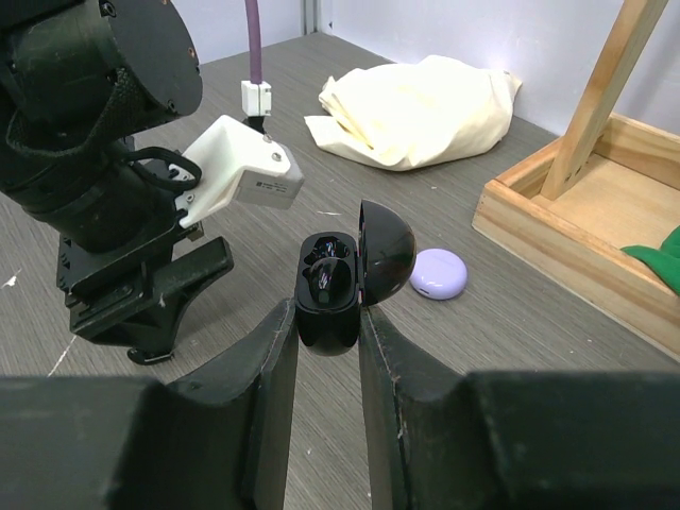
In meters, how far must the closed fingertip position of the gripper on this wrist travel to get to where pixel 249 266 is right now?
0.237

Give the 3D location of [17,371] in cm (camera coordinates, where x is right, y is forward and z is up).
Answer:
(-23.1, 30.1, -8.1)

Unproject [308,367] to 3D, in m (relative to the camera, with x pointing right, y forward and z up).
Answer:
(-0.019, 0.307, -0.079)

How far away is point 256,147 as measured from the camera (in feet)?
0.769

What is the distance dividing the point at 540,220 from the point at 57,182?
0.339m

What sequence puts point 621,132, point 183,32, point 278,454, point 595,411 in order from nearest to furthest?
point 595,411 → point 278,454 → point 183,32 → point 621,132

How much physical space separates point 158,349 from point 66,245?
0.309 feet

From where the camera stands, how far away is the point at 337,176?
0.469 m

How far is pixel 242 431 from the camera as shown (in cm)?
6.1

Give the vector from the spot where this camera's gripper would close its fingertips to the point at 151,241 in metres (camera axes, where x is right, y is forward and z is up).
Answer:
(-0.099, 0.079, 0.028)

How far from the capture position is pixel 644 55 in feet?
1.507

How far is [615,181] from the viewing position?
0.460m

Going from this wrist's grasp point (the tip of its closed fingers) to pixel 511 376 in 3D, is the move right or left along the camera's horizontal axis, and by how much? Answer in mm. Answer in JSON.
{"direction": "right", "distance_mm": 17}

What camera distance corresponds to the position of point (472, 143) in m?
0.478

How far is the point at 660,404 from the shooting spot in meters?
0.032

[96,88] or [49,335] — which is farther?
[49,335]

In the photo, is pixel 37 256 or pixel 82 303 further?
pixel 37 256

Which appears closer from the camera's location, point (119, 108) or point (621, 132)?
point (119, 108)

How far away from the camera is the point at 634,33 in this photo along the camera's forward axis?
320 mm

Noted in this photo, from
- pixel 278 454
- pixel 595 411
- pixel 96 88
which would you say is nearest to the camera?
pixel 595 411

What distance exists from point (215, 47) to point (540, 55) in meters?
0.532

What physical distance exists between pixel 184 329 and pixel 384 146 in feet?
0.943

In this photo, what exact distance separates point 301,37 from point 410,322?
2.119 ft

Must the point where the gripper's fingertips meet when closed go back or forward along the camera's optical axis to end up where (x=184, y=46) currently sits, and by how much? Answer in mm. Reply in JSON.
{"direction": "forward", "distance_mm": 26}

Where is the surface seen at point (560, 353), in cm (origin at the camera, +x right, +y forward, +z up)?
(17.3, 31.6, -7.1)

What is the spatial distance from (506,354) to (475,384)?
309mm

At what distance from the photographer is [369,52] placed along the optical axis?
72.7 cm
